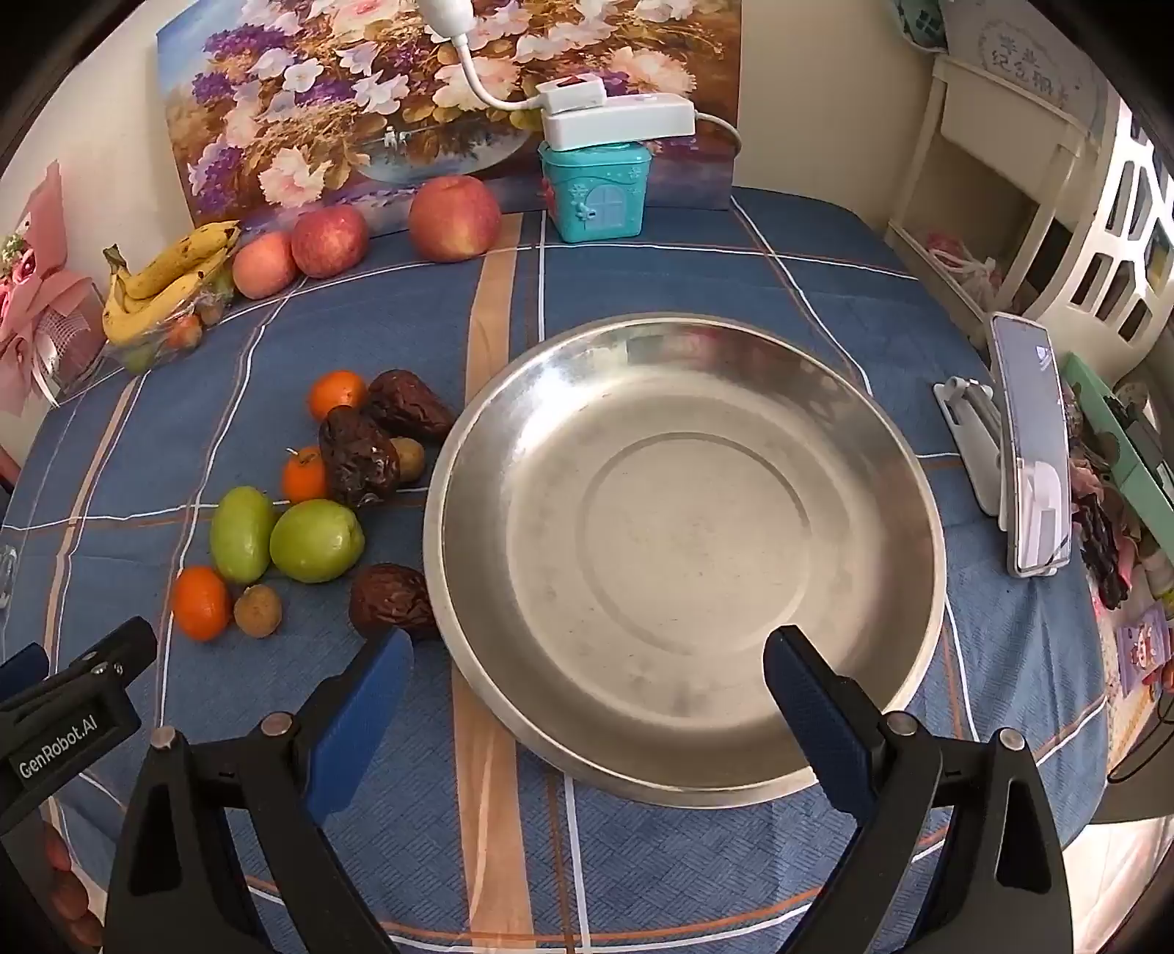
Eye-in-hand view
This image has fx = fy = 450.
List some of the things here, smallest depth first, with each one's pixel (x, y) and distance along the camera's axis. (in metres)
dried red date: [385, 597], 0.163 m
small brown longan: [258, 613], 0.165 m
green jujube fruit: [315, 541], 0.173 m
green jujube fruit: [243, 522], 0.175 m
dried red date: [362, 462], 0.178 m
small orange citrus fruit: [304, 477], 0.190 m
round metal tray: [619, 525], 0.205 m
small brown longan: [411, 453], 0.209 m
dried red date: [398, 401], 0.213 m
small orange citrus fruit: [339, 387], 0.220 m
red apple: [458, 218], 0.280 m
teal plastic box: [594, 192], 0.288 m
red apple: [325, 243], 0.293 m
red apple: [265, 266], 0.296 m

